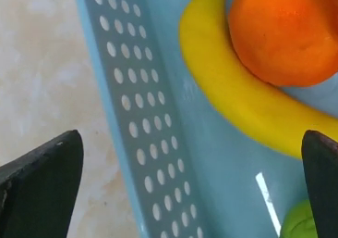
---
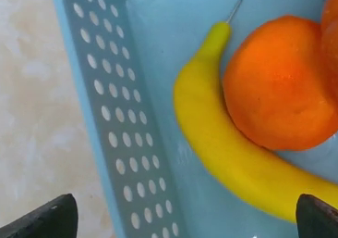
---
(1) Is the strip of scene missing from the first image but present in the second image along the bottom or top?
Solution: Top.
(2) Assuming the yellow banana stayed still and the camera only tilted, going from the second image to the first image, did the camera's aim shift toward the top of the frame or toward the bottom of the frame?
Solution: Toward the bottom of the frame.
